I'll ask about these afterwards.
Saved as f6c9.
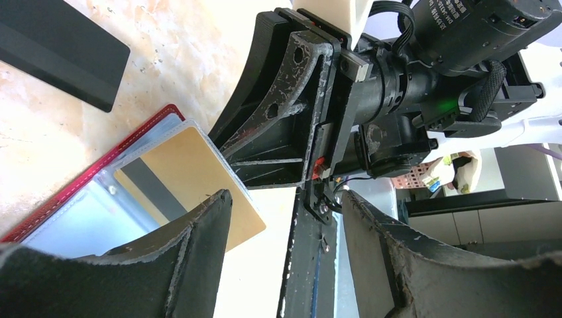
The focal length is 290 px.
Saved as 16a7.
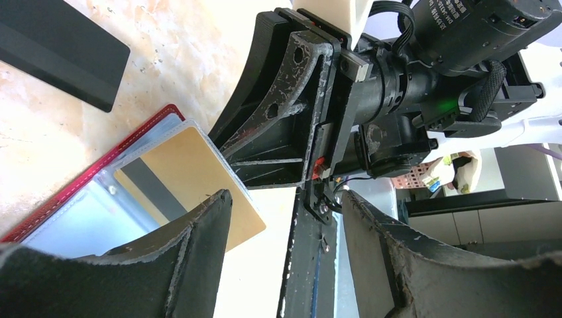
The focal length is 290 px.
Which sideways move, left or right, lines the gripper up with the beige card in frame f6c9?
Left.
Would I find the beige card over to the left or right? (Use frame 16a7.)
Left.
